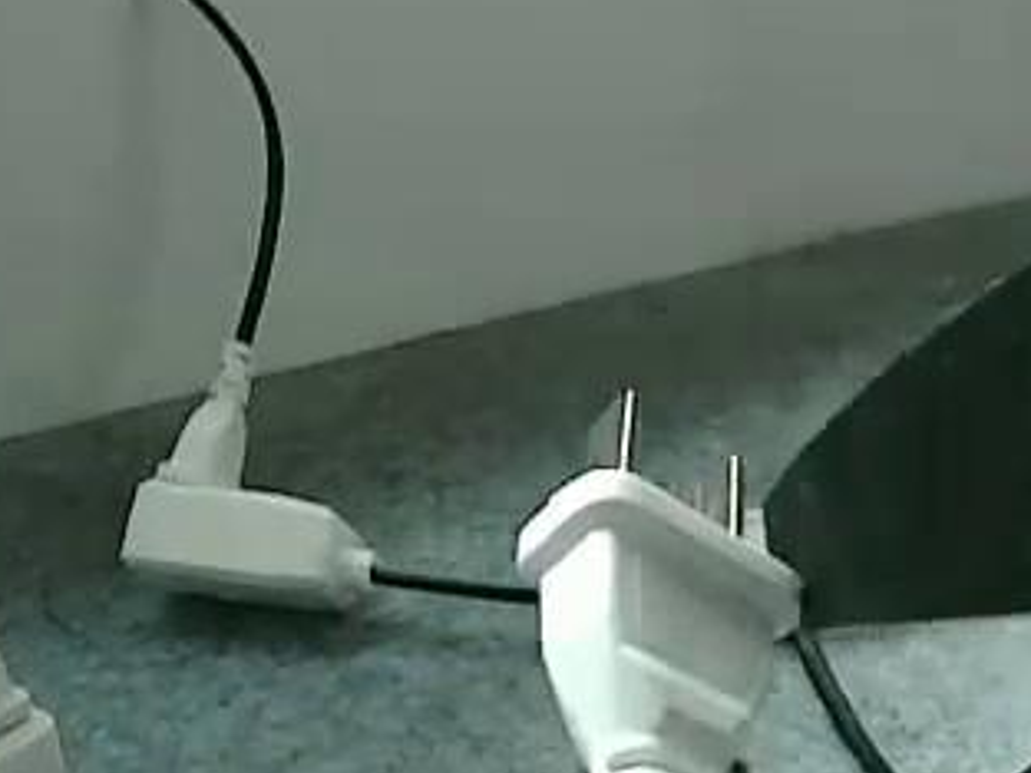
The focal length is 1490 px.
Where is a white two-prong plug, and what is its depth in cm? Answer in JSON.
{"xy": [646, 606], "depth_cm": 12.9}
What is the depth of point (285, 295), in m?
0.461
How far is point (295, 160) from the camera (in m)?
0.444
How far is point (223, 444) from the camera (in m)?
0.353
